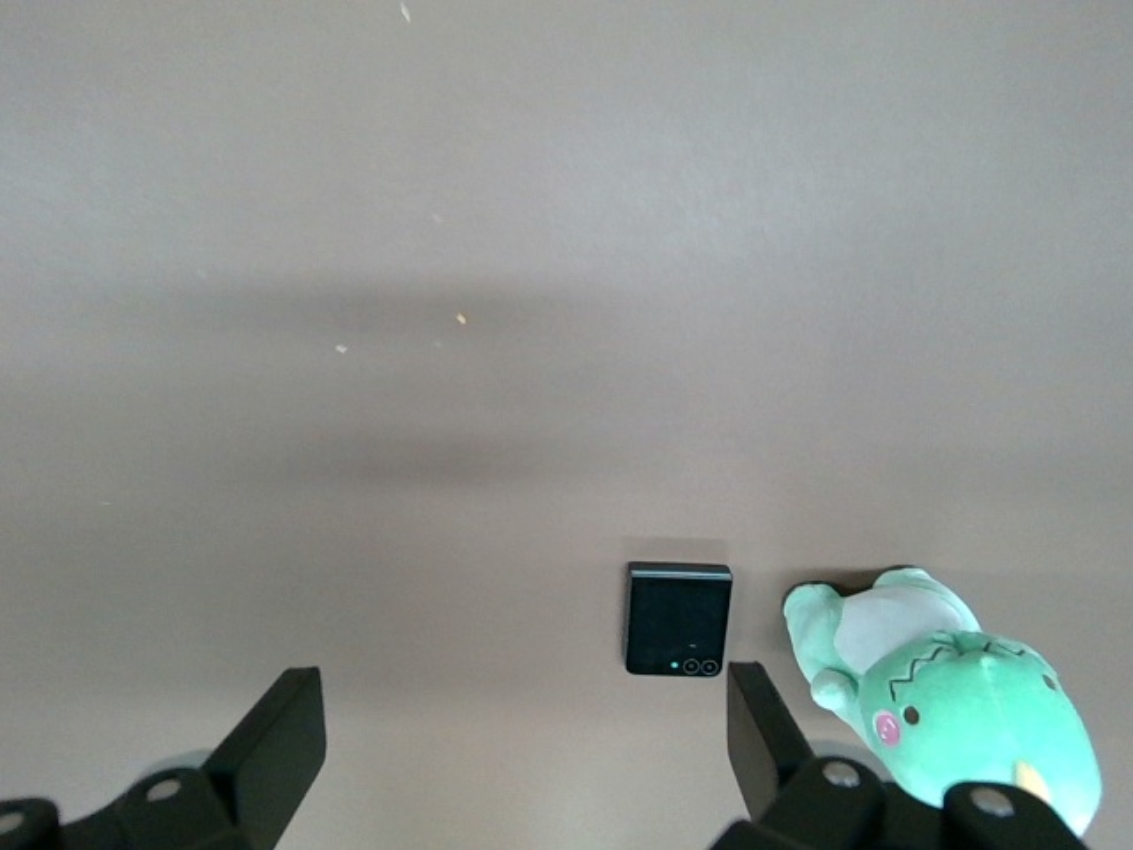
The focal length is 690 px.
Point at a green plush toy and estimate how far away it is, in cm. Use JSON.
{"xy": [953, 703], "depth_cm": 32.5}
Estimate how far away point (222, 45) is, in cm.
39.6
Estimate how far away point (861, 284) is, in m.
0.427
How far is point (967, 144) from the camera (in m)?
0.404
